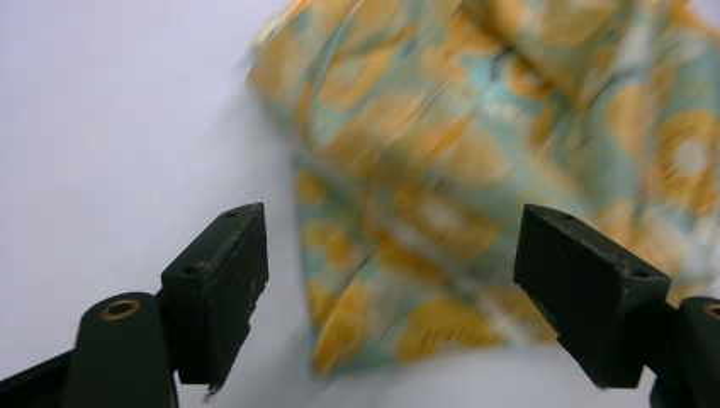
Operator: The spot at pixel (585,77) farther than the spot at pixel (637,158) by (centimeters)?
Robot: 8.4
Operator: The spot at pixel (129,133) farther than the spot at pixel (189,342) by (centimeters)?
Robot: 15.2
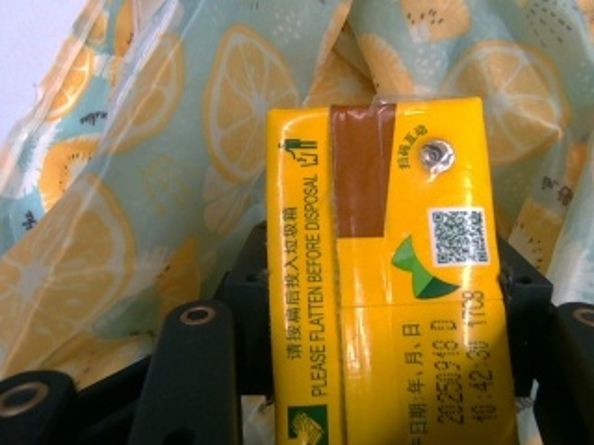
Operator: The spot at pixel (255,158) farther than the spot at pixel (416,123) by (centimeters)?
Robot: 6.1
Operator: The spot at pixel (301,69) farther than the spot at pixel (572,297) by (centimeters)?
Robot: 5.0
